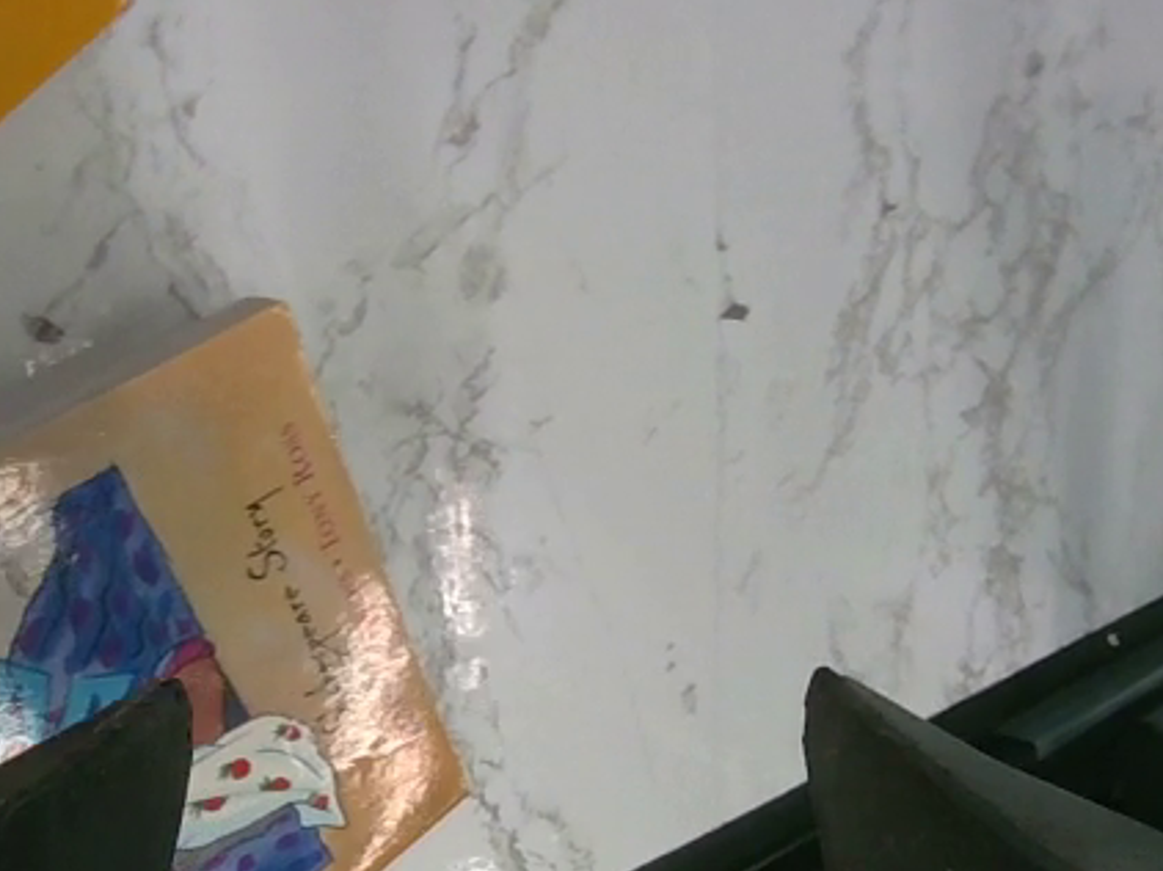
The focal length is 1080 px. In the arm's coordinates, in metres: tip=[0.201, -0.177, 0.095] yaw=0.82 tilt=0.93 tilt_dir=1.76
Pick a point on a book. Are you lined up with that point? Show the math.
Book: at (163, 533)
Spot straight below the gripper: (261, 618)
Offset right in the picture ≈ -0.020 m
Offset up in the picture ≈ 0.018 m
Picture right, in the arm's axes = (cos(yaw), sin(yaw)) = (cos(0.82), sin(0.82)) = (0.682, 0.731)
Picture up, in the arm's axes = (-sin(yaw), cos(yaw)) = (-0.731, 0.682)
Move = offset right × picture right + offset up × picture up = -0.020 × (0.682, 0.731) + 0.018 × (-0.731, 0.682) = (-0.027, -0.002) m
Target = tip + move = (0.201, -0.177) + (-0.027, -0.002) = (0.174, -0.179) m
Distance to move = √((-0.027)² + (-0.002)²) = 0.027 m
Lined up (within 0.02 m)? 0.027 ≥ 0.02, so no
